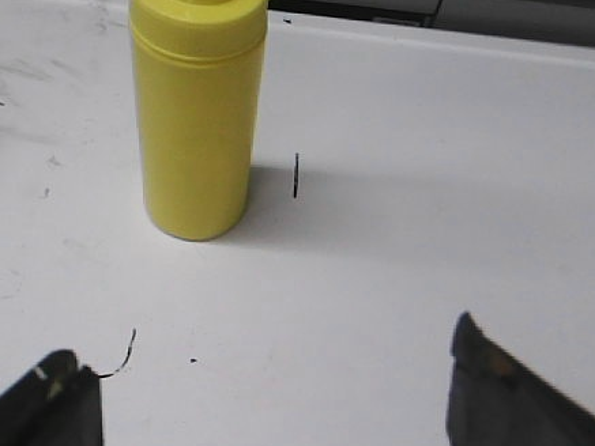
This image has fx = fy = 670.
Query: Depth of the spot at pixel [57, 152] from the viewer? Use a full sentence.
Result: Looking through the camera, the spot at pixel [57, 152] is about 42.3 cm away.
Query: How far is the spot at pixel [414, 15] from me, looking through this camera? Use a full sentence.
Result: The spot at pixel [414, 15] has a depth from the camera of 54.4 cm.
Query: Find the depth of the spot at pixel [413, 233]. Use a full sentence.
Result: From where the picture was taken, the spot at pixel [413, 233] is about 42.4 cm away.
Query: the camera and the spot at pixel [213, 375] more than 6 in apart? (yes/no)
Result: yes
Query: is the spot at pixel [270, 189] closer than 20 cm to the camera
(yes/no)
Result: no
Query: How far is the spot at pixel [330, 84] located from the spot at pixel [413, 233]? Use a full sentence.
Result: The actual distance between the spot at pixel [330, 84] and the spot at pixel [413, 233] is close to 13.5 cm.
